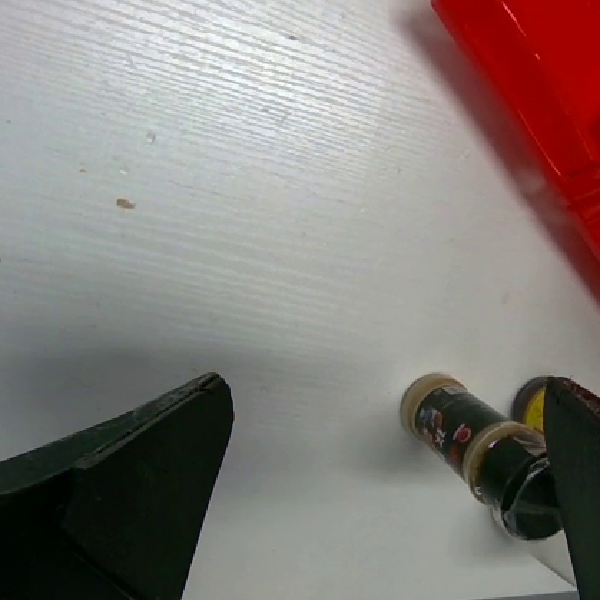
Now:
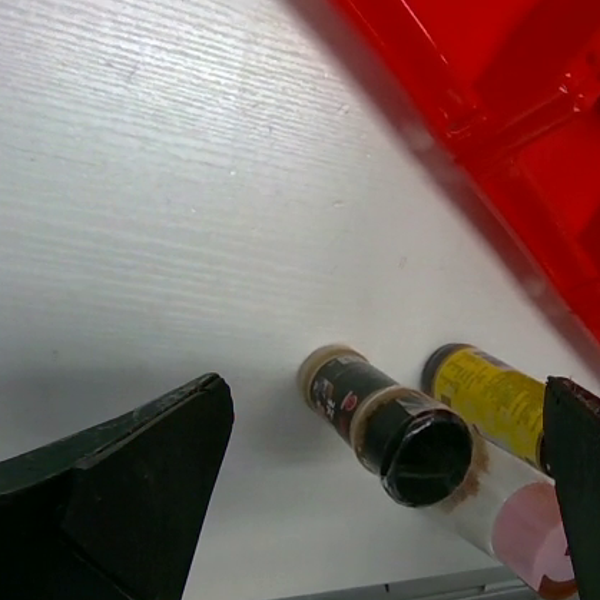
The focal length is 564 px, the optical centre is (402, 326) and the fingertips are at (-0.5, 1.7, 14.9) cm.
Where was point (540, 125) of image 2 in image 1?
out of view
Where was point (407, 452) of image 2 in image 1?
[528, 489]
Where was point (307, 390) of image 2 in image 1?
[411, 416]
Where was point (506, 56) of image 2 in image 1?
out of view
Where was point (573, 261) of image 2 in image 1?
out of view
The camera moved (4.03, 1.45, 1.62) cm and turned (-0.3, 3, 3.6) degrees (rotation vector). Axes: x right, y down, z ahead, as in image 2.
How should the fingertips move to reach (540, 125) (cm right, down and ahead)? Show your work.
Same point in image 1: out of view, so can't triangulate
Estimated depth ≈ 25.3 cm
Right of the camera = (x − centre x) × depth / focal length = (540 − 402) × 25.3 / 564 = 6.2 cm
Down from the camera = (y − centre y) × depth / focal length = (125 − 326) × 25.3 / 564 = -9.0 cm
From the fingertips = (right, down, depth) − fingertips = (6.2, -9.0, 25.3) − (-0.5, 1.7, 14.9) = (6.7, -10.7, 10.4) cm
If I closed now, would that point be between the fingertips? no
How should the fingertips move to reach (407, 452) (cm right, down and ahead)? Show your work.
Same point in image 1: (528, 489)
Lens distortion: small
Corrected for the turn = (528, 489) rotated by (0.3, -3, -3.6) degrees = (507, 477)
Disparity in x = 507 − 407 = 100 px
Pixels from centre = 507 − 402 = 105 px
Depth = (focal length × move right − pixels from centre × move ahead) / disparity = (564 × 4.03 − 105 × 1.62) / 100 = (2272.92 − 170.1) / 100 = 2102.82 / 100 = 21.0 cm
Right of the camera = (x − centre x) × depth / focal length = (407 − 402) × 21.0 / 564 = 0.2 cm
Down from the camera = (y − centre y) × depth / focal length = (452 − 326) × 21.0 / 564 = 4.7 cm
From the fingertips = (right, down, depth) − fingertips = (0.2, 4.7, 21.0) − (-0.5, 1.7, 14.9) = (0.7, 3.0, 6.1) cm
If I closed now, would that point be between the fingertips? no
